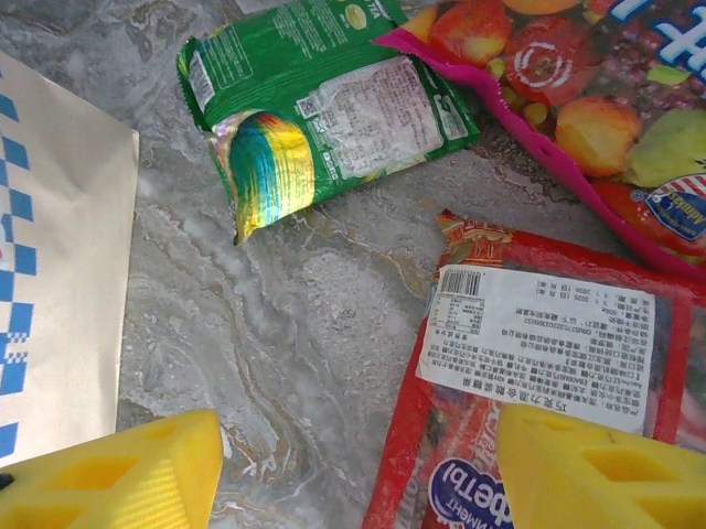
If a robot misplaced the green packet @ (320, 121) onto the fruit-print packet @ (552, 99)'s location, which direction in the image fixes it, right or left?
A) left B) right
A) left
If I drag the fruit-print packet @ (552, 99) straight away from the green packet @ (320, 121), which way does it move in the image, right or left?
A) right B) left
A) right
